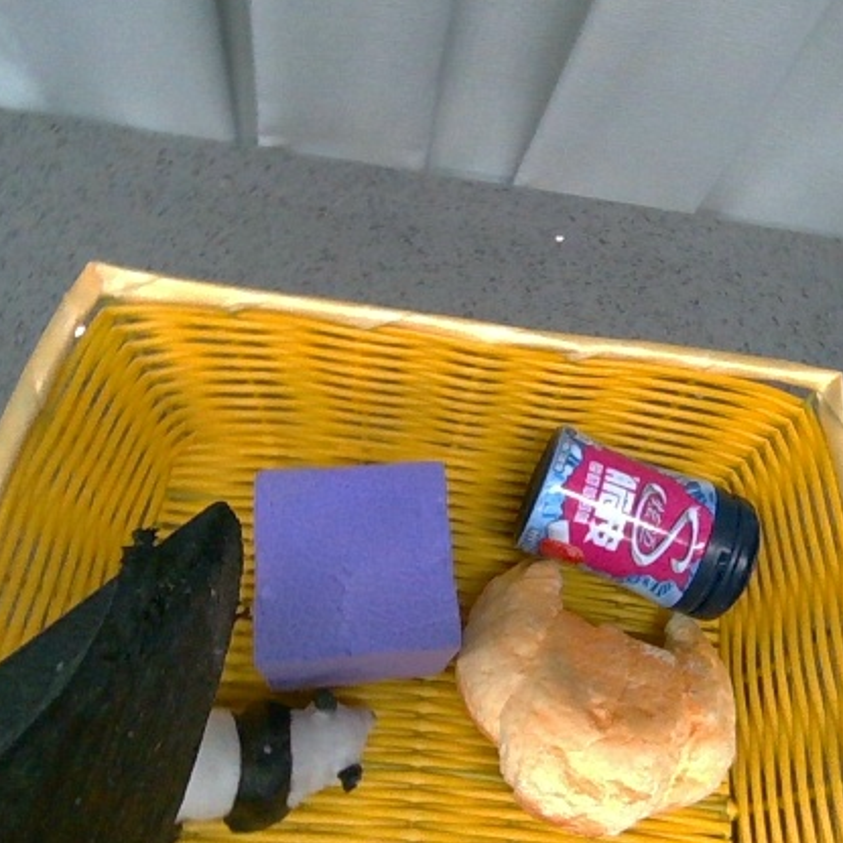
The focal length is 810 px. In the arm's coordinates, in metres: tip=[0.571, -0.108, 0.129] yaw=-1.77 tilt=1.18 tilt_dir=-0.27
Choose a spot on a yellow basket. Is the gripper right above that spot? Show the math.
Yellow basket: pixel (165, 386)
Where the gripper would land: (395, 818)
Error right in the picture ≈ -0.100 m
Error up in the picture ≈ 0.130 m
Picture right, in the arm's axes = (cos(yaw), sin(yaw)) = (cos(-1.77), sin(-1.77)) = (-0.198, -0.980)
Picture up, in the arm's axes = (-sin(yaw), cos(yaw)) = (0.980, -0.198)
Move = error right × picture right + error up × picture up = -0.100 × (-0.198, -0.980) + 0.130 × (0.980, -0.198) = (0.147, 0.072) m
New position = tip + move = (0.571, -0.108) + (0.147, 0.072) = (0.718, -0.036) m
Length of the move = √(0.147² + 0.072²) = 0.164 m
Lined up (within 0.02 m)? 0.164 ≥ 0.02, so no
